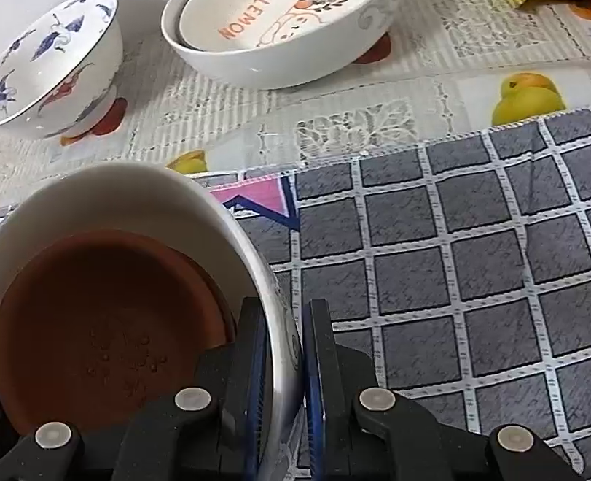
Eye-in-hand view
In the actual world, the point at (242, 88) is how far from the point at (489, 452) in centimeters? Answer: 29.7
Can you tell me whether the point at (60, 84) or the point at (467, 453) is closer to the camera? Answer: point at (467, 453)
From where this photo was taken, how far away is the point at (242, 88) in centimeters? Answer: 31.5
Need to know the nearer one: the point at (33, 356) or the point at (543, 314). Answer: point at (33, 356)
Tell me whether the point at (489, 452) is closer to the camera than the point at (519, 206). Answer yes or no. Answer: yes
